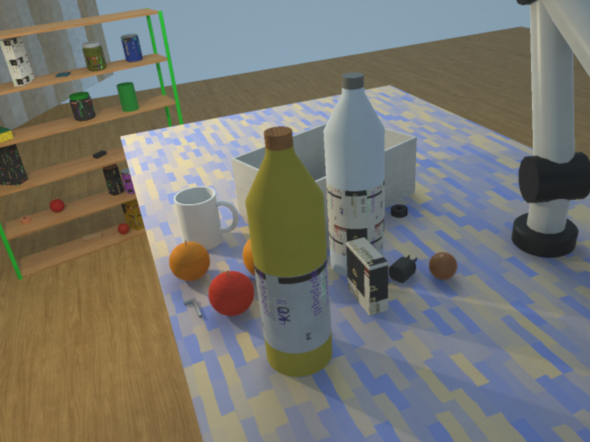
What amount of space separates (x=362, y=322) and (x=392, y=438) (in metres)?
0.20

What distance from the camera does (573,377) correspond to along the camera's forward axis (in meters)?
0.64

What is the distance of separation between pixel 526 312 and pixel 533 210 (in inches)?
7.50

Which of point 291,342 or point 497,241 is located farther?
point 497,241

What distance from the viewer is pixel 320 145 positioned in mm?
1141

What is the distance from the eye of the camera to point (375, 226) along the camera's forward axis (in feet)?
2.64

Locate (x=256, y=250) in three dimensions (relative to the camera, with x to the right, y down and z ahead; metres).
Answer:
(-0.043, 0.033, 0.597)

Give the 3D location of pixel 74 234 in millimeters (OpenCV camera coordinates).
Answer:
(-1112, 69, 2668)

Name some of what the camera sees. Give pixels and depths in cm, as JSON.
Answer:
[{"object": "gear", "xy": [399, 210], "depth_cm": 99.5}, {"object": "charger", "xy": [402, 269], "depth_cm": 80.9}, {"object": "bottle", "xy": [290, 259], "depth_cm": 58.2}]

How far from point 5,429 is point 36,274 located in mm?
886

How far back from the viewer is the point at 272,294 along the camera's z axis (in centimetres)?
61.3

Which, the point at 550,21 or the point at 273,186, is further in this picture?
the point at 550,21

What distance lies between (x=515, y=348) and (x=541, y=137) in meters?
0.33

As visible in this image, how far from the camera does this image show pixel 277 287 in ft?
1.98

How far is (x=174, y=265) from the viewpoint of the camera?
0.84m

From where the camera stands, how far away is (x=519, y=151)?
4.008 ft

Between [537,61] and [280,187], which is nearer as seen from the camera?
[280,187]

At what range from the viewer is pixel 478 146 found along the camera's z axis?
1267 mm
